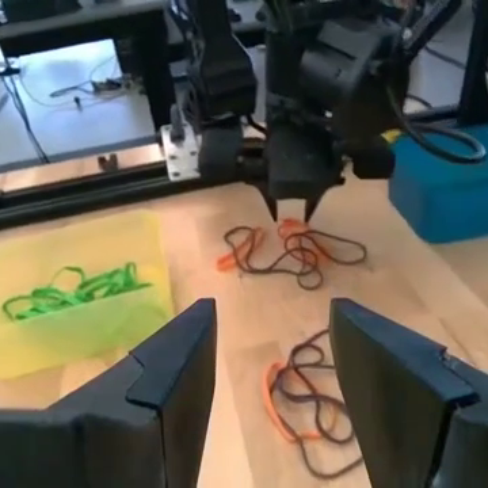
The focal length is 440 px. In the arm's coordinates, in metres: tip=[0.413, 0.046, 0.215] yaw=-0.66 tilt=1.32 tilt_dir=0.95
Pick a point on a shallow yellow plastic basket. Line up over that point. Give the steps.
Shallow yellow plastic basket: at (3, 346)
Where the gripper would land: below the picture
Error right in the picture: about -0.224 m
Error up in the picture: about 0.167 m
Picture right, in the arm's axes = (cos(yaw), sin(yaw)) = (cos(-0.66), sin(-0.66)) = (0.790, -0.613)
Picture up, in the arm's axes = (-sin(yaw), cos(yaw)) = (0.613, 0.790)
Move = error right * picture right + error up * picture up = -0.224 * (0.790, -0.613) + 0.167 * (0.613, 0.790) = (-0.075, 0.269) m
Target = tip + move = (0.413, 0.046) + (-0.075, 0.269) = (0.338, 0.315) m
Length of the move = sqrt((-0.075)^2 + 0.269^2) = 0.279 m
Lined up to begin with (within 0.02 m)? 0.279 >= 0.02, so no
